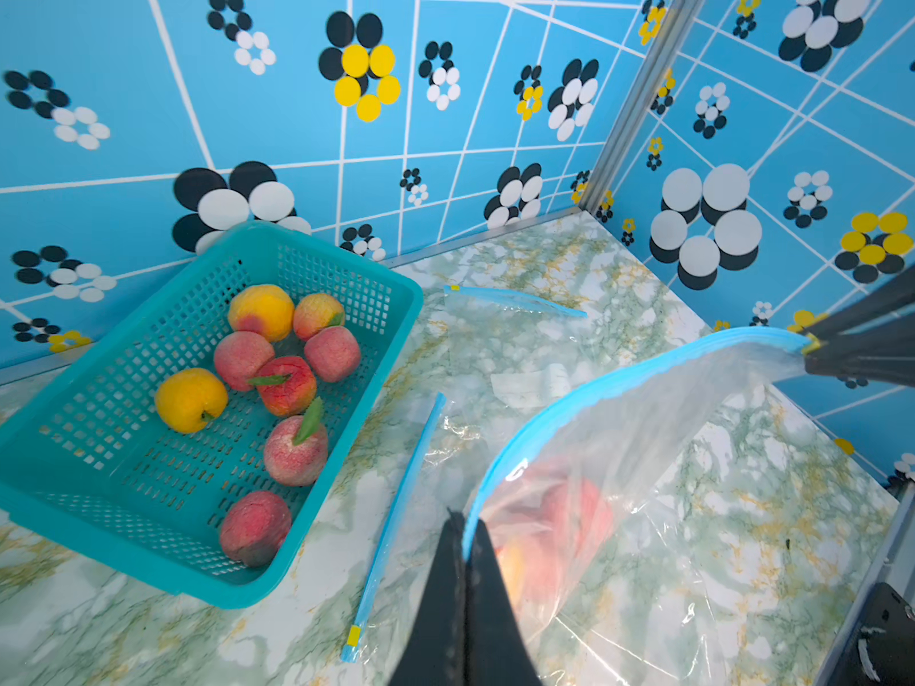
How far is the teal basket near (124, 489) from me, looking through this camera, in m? 0.394 meters, roughly.
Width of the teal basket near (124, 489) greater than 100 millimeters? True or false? true
